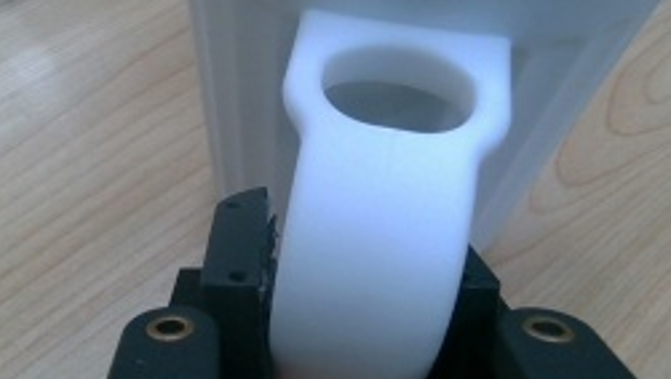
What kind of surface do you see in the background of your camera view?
A light wood-grain surface
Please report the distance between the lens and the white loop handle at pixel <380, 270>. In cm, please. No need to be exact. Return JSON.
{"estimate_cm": 7}
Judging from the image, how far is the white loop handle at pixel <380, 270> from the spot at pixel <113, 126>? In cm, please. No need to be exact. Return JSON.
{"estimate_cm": 14}
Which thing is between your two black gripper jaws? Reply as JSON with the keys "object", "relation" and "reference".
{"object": "white piece with a hole", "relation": "between", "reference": "black gripper jaws"}
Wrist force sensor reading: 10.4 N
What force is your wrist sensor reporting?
My wrist force sensor is reporting 10.4 N.
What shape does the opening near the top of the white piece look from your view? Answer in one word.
Oval
